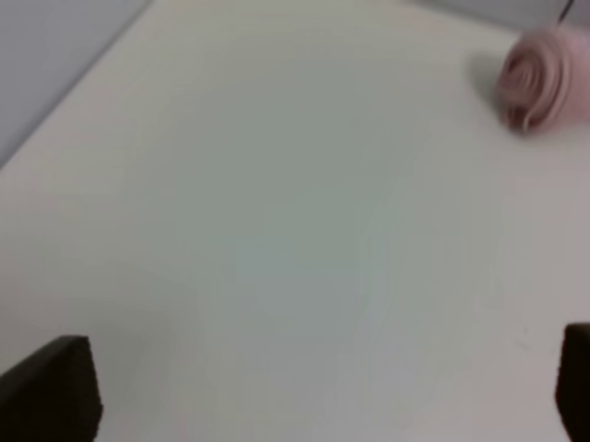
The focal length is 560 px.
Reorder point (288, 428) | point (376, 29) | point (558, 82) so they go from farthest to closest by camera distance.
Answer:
point (376, 29) → point (558, 82) → point (288, 428)

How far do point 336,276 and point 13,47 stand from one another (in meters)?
0.297

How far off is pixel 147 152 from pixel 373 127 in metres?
0.195

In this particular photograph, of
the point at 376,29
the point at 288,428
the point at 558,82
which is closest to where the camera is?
the point at 288,428

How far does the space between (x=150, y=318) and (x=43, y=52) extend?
9.60 inches

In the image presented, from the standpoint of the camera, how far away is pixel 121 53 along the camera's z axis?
50.6 centimetres

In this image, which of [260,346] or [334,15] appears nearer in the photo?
[260,346]

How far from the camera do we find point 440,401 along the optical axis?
35.8 cm

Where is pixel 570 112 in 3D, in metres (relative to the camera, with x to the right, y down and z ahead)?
(0.214, -0.089, 0.449)

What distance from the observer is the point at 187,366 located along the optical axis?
0.348 meters

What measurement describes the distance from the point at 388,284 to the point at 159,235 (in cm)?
16.9

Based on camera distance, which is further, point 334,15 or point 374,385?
point 334,15

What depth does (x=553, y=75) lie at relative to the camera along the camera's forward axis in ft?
1.420

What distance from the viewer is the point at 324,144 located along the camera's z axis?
477mm

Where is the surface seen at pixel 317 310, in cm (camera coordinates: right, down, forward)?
(1.2, 5.9, 38.4)

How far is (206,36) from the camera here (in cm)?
53.6

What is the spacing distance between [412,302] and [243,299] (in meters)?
0.120

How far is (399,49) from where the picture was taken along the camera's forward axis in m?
0.562

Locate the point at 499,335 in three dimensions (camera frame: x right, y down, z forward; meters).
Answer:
(0.138, 0.077, 0.392)

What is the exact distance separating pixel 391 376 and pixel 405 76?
30.0 cm

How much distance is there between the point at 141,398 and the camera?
333 mm

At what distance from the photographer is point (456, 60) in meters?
0.562

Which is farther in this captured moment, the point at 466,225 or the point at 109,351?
the point at 466,225
